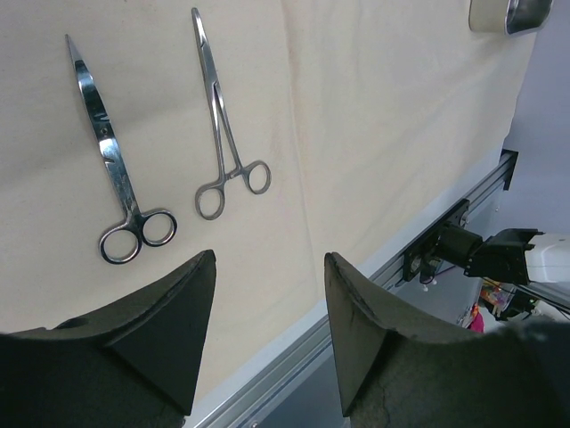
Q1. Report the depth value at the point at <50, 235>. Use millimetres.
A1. 199mm.

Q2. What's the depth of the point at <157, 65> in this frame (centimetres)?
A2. 20.5cm.

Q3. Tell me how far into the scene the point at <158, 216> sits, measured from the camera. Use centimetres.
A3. 24.1cm.

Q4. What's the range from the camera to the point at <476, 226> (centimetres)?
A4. 74.5cm.

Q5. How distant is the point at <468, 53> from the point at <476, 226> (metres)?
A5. 0.416m.

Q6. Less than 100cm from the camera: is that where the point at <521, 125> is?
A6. Yep.

